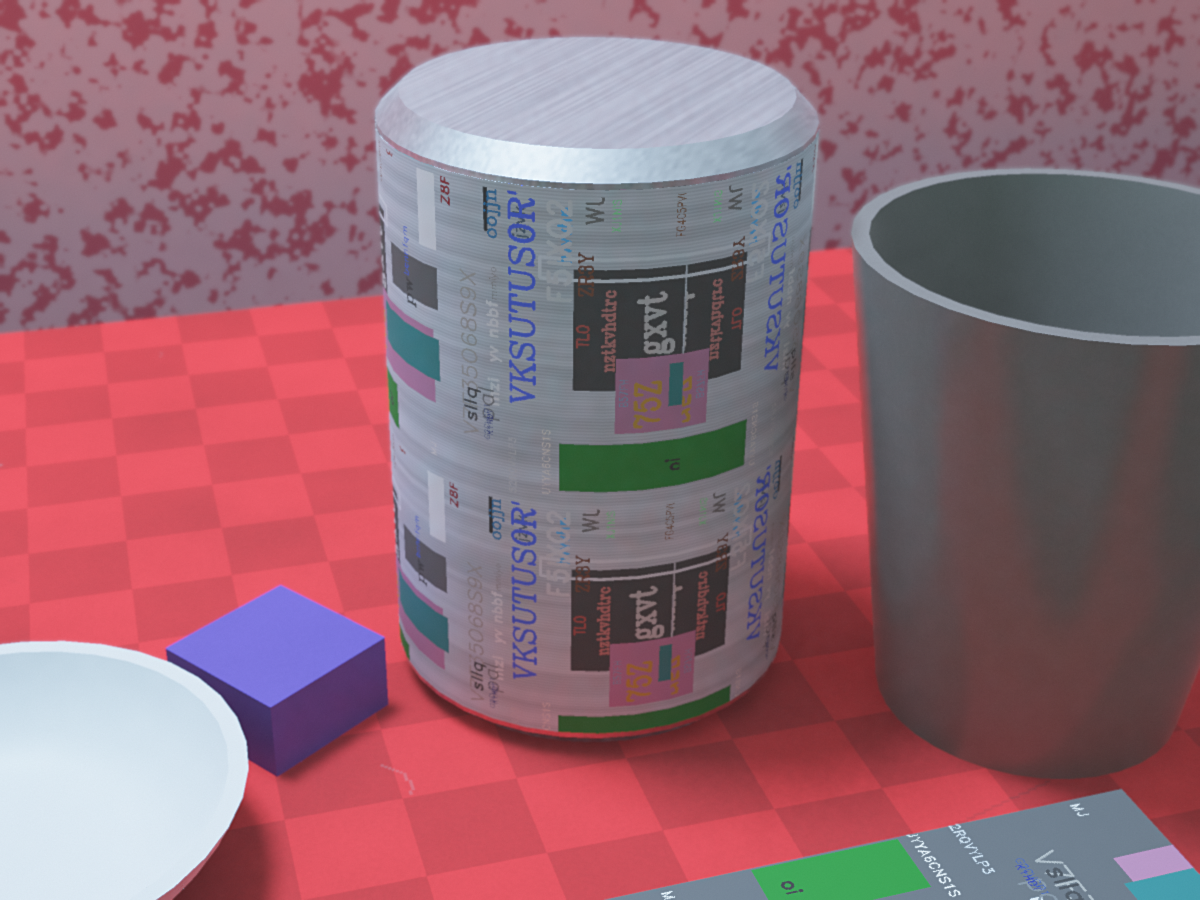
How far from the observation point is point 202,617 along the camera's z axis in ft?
1.12

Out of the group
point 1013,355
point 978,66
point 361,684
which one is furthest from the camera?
point 978,66

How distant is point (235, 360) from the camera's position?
44.8cm

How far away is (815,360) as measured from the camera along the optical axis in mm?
453

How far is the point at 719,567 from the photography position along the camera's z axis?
0.965 feet

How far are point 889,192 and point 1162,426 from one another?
7.2cm

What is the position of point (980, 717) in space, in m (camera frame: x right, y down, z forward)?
(0.066, 0.046, 0.297)

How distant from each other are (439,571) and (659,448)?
0.05 m

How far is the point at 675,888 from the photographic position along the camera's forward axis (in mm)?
234

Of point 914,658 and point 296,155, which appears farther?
point 296,155

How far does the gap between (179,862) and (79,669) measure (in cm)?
5.9

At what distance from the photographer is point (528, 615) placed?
11.48 inches

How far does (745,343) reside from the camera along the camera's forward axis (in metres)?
0.28

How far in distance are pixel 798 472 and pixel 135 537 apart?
0.15 meters

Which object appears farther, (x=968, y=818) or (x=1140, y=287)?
(x=1140, y=287)

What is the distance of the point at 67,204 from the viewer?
1.749ft

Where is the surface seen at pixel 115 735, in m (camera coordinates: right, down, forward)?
(-0.083, 0.049, 0.293)
